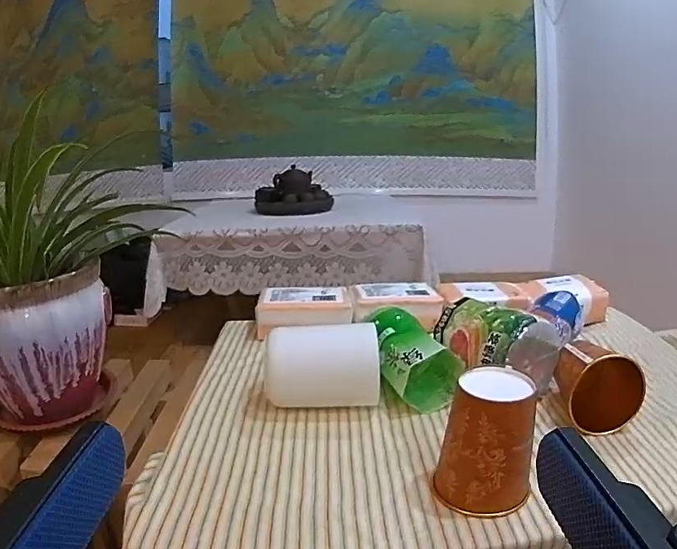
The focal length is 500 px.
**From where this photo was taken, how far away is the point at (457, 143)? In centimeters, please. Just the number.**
195.6

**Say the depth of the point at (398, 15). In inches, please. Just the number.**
71.1

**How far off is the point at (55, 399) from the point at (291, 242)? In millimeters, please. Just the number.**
921

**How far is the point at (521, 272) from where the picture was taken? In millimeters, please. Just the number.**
2107

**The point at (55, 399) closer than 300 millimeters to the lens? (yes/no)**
No.

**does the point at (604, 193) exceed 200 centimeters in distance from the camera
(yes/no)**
No.

